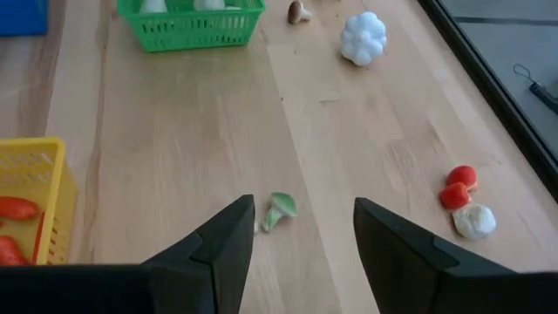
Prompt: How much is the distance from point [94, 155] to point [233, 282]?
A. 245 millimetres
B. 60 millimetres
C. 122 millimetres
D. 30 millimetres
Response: A

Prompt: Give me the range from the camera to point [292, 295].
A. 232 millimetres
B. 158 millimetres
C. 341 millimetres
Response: A

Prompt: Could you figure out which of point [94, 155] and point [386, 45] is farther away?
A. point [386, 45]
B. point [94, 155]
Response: A

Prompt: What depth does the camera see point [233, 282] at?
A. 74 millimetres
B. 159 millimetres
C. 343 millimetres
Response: A

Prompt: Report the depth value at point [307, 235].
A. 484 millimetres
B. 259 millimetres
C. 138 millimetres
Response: B

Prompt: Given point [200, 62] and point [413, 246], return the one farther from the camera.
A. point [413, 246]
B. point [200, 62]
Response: B

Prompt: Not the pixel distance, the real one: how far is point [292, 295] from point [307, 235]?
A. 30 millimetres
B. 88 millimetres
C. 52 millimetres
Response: C

